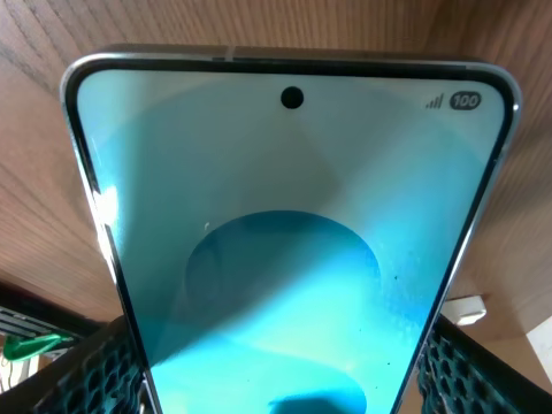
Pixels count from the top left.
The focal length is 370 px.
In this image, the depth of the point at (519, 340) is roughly 36.9 in.
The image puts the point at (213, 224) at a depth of 2.8 in.
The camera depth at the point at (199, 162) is 2.5 in.
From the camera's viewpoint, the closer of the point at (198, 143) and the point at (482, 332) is the point at (198, 143).
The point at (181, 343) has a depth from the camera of 3.5 in.
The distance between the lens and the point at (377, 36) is 7.4 in.
